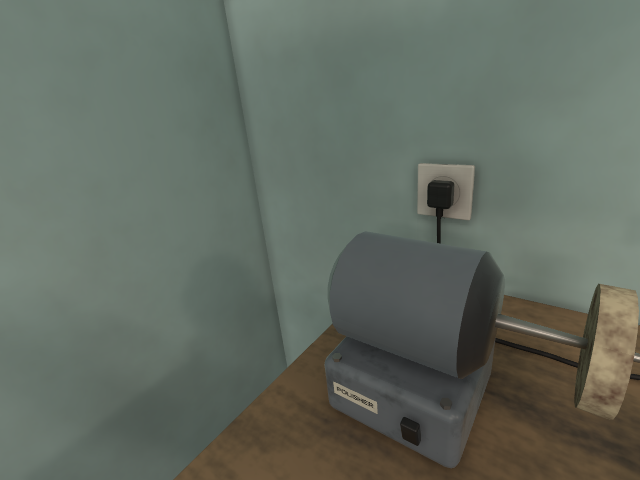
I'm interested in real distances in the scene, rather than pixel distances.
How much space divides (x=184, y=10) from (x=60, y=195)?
37.4 centimetres

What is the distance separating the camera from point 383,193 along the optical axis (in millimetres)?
612

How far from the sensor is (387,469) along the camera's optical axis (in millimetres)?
318

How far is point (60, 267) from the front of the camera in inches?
20.21

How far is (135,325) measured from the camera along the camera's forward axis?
62.1 centimetres

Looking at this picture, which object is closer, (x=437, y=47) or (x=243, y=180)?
(x=437, y=47)

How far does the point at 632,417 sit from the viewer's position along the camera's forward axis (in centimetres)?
34.1

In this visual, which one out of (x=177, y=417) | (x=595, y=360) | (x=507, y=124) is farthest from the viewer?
(x=177, y=417)

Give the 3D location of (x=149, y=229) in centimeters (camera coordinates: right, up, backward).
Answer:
(-30.0, 1.8, -61.3)

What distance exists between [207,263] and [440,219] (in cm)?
46.8

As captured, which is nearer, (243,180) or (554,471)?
(554,471)

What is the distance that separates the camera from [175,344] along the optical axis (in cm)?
69.5

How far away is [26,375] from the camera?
50.1cm

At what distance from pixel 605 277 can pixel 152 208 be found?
698mm

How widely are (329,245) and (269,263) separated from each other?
21.2cm

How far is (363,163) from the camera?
0.613m

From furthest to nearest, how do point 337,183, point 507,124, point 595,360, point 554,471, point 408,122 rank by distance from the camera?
point 337,183 > point 408,122 > point 507,124 > point 554,471 > point 595,360

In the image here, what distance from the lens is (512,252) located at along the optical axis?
1.710 feet

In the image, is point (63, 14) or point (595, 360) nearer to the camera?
point (595, 360)

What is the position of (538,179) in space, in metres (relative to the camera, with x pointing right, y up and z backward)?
(0.292, 0.081, -0.466)

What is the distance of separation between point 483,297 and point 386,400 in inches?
5.20

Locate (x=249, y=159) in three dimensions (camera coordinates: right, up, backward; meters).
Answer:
(-0.156, 0.178, -0.772)

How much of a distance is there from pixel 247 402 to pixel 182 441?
0.608 feet
